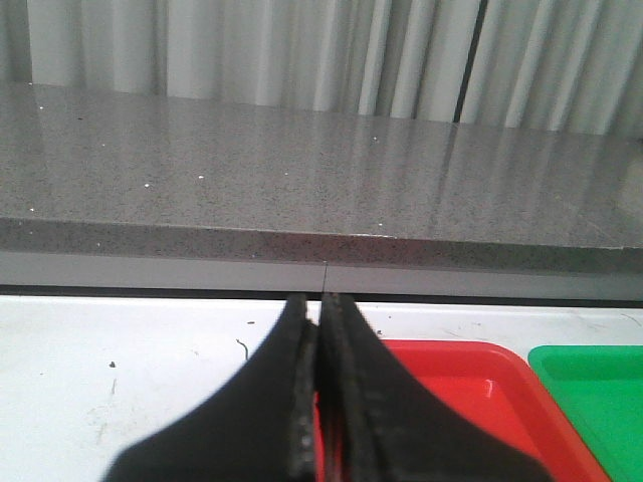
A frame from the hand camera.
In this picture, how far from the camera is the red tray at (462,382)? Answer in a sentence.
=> The camera sees the red tray at (462,382) at a depth of 50.6 centimetres.
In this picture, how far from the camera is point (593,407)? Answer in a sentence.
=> The camera sees point (593,407) at a depth of 48.8 centimetres.
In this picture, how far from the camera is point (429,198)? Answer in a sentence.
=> The camera sees point (429,198) at a depth of 70.9 centimetres.
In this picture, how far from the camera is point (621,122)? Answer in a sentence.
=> The camera sees point (621,122) at a depth of 119.8 centimetres.
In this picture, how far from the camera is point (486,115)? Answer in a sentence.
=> The camera sees point (486,115) at a depth of 118.0 centimetres.
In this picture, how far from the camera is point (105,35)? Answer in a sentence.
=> The camera sees point (105,35) at a depth of 104.1 centimetres.
